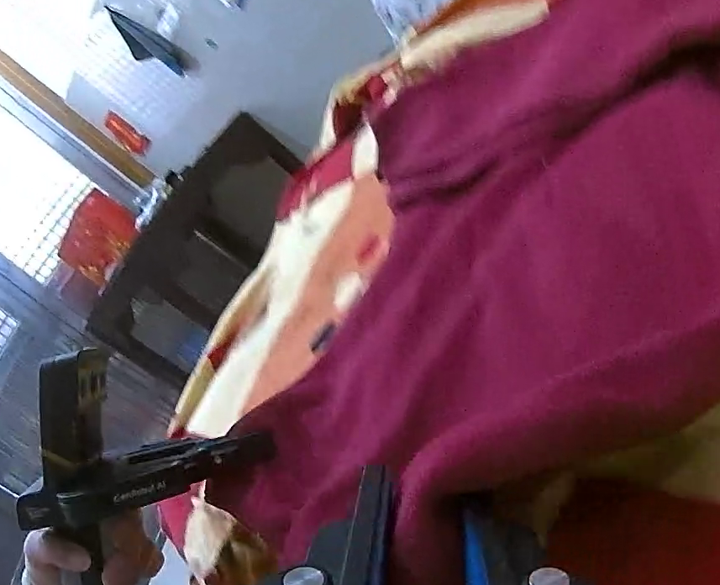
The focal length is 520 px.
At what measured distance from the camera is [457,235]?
33.6 centimetres

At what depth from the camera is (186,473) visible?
0.283m

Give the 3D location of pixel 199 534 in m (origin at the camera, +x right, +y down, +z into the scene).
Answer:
(-0.135, 0.192, 0.373)

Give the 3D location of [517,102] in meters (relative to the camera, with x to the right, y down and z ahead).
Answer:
(0.109, -0.138, 0.340)

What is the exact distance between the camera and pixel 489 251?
0.995ft

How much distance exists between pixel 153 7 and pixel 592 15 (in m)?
1.993

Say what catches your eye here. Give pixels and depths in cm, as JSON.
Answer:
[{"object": "garment", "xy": [594, 236], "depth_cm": 23.1}]

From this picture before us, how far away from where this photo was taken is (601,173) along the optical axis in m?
0.250

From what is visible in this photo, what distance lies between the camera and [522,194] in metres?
0.311

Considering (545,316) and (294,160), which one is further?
(294,160)

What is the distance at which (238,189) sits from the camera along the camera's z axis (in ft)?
7.708

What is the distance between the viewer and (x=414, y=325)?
12.56 inches

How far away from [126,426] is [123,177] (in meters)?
1.301

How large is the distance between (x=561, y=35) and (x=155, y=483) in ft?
1.309

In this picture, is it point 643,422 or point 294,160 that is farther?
point 294,160

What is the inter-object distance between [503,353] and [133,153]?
109.10 inches

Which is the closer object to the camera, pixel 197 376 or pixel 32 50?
pixel 197 376

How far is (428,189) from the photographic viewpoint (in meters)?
0.411
